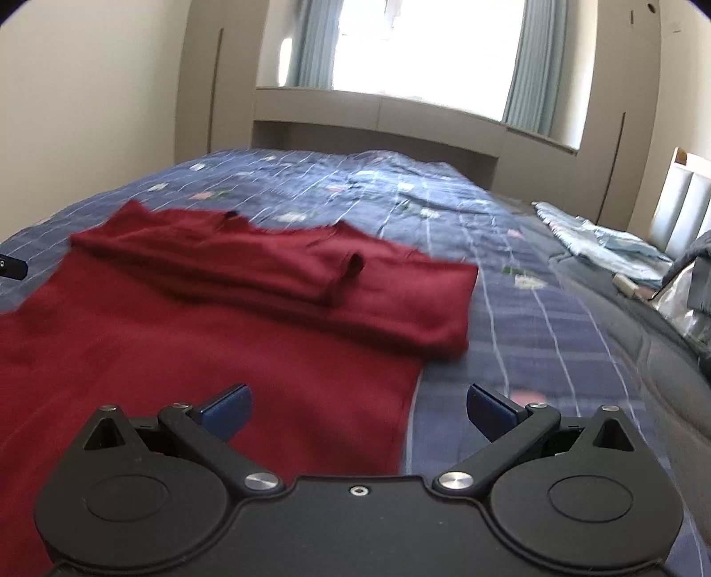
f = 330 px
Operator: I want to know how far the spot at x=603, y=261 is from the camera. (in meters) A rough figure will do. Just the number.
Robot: 0.67
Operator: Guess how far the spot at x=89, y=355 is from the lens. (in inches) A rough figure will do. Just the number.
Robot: 7
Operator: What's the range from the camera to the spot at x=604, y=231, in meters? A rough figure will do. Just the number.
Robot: 0.84
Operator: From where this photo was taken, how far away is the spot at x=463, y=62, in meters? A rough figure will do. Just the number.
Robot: 1.73
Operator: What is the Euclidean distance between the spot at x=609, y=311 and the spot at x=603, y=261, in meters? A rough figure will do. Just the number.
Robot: 0.32
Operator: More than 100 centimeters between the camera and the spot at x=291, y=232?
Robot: No.
